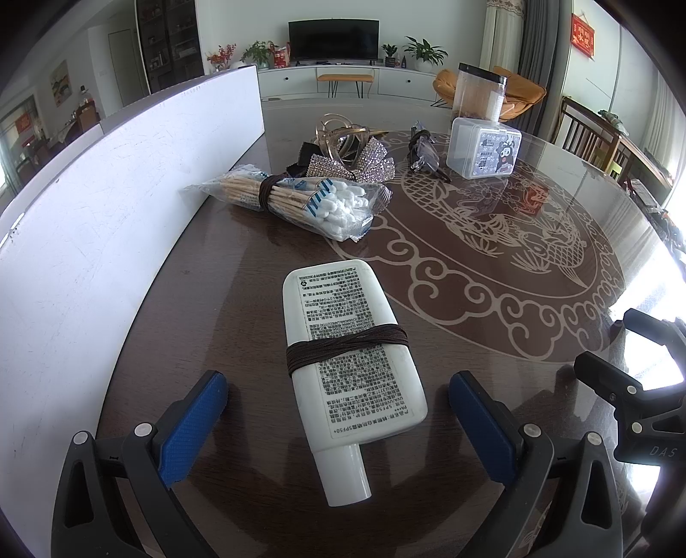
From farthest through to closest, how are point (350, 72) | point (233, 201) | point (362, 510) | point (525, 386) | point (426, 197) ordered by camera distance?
1. point (350, 72)
2. point (426, 197)
3. point (233, 201)
4. point (525, 386)
5. point (362, 510)

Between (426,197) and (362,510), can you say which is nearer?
(362,510)

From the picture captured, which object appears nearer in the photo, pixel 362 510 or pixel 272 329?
pixel 362 510

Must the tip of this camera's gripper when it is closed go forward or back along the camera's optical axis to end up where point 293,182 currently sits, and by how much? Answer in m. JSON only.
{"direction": "forward", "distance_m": 0.022}

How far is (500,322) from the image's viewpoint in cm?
13.0

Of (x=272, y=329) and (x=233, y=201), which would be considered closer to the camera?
(x=272, y=329)

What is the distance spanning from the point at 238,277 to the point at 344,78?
8.286 feet

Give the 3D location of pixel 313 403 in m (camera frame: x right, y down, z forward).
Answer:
(-0.008, 0.039, 0.091)

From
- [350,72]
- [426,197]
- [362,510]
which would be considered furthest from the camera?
[350,72]

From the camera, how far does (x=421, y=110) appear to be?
38.1 cm

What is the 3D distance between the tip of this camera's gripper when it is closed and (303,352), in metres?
0.033

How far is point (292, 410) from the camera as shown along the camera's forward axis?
0.352 ft

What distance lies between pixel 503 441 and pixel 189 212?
236 millimetres

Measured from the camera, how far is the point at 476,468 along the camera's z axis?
0.088m

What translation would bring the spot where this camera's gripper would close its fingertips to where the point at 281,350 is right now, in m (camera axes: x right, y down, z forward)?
(-0.026, -0.009, -0.007)

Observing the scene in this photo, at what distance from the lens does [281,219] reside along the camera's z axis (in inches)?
7.10

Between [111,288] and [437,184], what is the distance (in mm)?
261

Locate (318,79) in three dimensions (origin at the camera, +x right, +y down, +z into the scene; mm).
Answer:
(-164, -1978, 1796)

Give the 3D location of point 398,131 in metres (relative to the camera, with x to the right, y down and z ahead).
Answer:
(0.082, -0.219, 0.293)

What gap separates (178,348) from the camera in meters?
0.123

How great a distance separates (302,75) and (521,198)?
9.008 feet

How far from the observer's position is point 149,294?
0.144 metres

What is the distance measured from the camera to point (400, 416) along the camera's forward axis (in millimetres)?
87

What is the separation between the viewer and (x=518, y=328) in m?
0.128

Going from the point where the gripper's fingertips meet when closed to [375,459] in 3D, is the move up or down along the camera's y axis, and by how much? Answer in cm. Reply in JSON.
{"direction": "down", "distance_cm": 3.3}

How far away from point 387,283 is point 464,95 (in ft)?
1.302

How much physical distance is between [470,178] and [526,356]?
181 millimetres
